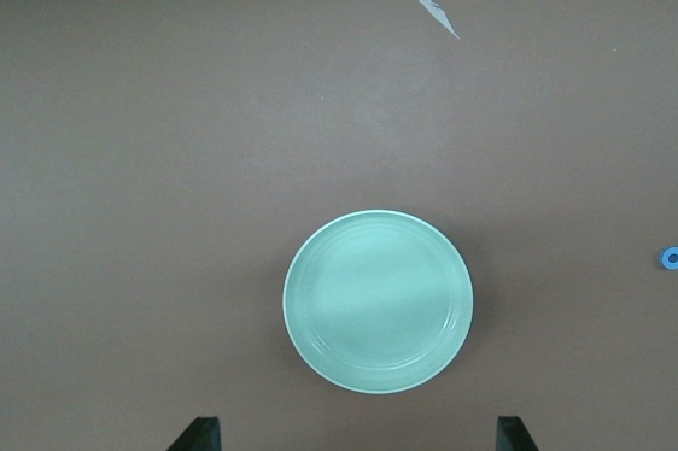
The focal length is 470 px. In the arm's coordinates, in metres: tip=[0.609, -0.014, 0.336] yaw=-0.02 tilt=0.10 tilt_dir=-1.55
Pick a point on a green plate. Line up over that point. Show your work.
Green plate: at (379, 286)
Spot straight below the gripper: (378, 248)
Error right in the image ≈ 0.000 m
Error up in the image ≈ -0.042 m
Image right, in the arm's axes = (cos(yaw), sin(yaw)) = (cos(-0.02), sin(-0.02)) = (1.000, -0.020)
Image up, in the arm's axes = (-sin(yaw), cos(yaw)) = (0.020, 1.000)
Move = error right * image right + error up * image up = 0.000 * (1.000, -0.020) + (-0.042) * (0.020, 1.000) = (-0.001, -0.042) m
New position = tip + move = (0.609, -0.014) + (-0.001, -0.042) = (0.608, -0.056) m
Distance to move = sqrt((-0.001)^2 + (-0.042)^2) = 0.042 m
Lined up before moving (within 0.02 m)? 0.042 >= 0.02, so no
